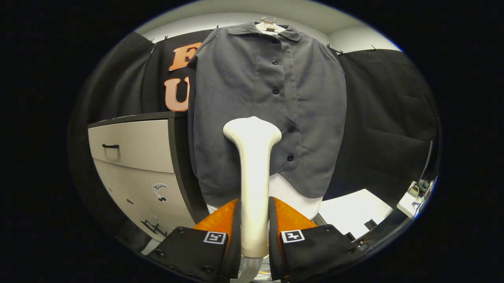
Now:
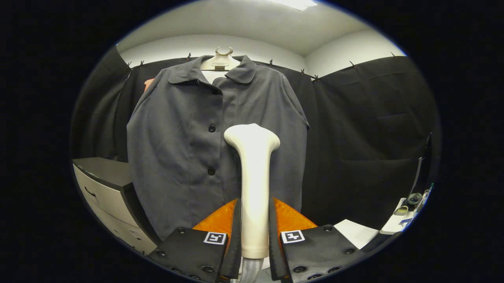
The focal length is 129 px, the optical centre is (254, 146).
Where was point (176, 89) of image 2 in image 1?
[238, 38]
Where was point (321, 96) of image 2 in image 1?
[347, 68]
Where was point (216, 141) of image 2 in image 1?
[280, 71]
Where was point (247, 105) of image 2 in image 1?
[298, 54]
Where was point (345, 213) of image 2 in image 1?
[365, 183]
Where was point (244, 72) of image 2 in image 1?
[292, 34]
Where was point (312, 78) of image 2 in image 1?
[338, 52]
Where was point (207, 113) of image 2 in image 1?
[270, 53]
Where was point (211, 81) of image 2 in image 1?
[270, 35]
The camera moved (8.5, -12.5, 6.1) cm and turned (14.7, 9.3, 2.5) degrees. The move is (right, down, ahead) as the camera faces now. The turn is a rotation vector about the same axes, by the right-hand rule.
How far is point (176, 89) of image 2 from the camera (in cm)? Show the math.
In image 1: (238, 38)
Lens distortion: too large to triangulate
Estimated depth ≈ 23.9 cm
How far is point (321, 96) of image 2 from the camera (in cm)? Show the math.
In image 1: (347, 68)
Lens distortion: too large to triangulate
Estimated depth ≈ 124.0 cm
